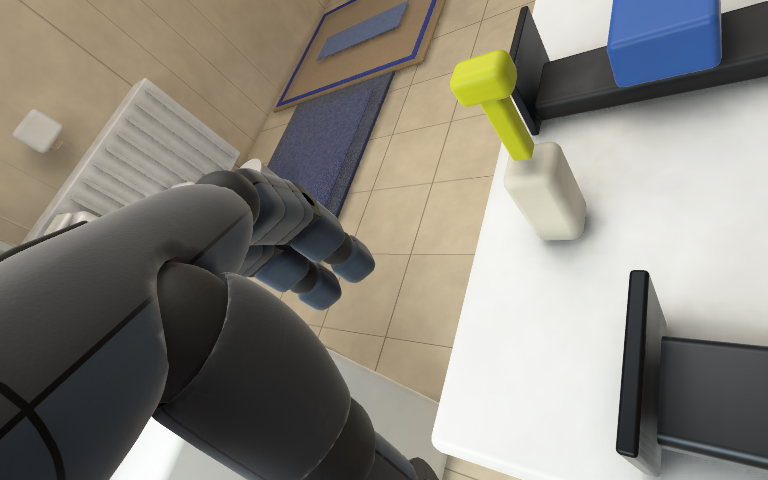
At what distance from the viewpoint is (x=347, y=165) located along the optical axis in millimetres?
2284

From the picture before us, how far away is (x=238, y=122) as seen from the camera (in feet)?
10.222

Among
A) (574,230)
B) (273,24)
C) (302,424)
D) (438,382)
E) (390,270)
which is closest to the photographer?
(302,424)

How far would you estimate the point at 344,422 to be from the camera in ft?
0.268

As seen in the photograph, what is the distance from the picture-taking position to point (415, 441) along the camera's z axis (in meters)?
1.127

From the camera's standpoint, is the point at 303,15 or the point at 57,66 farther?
the point at 303,15

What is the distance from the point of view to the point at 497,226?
1.655 ft

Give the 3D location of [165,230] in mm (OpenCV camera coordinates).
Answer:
(-38, -2, 75)

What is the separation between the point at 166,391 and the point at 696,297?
1.345ft

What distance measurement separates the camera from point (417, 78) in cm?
236.7

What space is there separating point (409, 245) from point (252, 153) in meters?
1.858

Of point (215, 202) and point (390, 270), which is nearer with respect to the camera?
point (215, 202)

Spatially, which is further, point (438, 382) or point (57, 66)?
point (57, 66)

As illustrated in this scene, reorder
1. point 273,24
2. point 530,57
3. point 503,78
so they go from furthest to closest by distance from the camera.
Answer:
point 273,24 > point 530,57 > point 503,78

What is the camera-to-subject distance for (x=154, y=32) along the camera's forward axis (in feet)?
8.777

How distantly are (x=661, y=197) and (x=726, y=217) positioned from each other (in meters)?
0.055

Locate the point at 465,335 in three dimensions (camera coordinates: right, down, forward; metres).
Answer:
(0.087, 0.102, 0.458)

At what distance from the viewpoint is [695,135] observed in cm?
42.2

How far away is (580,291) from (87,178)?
240.6 cm

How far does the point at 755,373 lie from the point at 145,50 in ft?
10.362

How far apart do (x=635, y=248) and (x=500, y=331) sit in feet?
0.488

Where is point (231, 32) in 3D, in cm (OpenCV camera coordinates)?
(-109.5, -149.0, 308.8)

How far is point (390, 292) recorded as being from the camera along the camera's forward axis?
170.3 centimetres
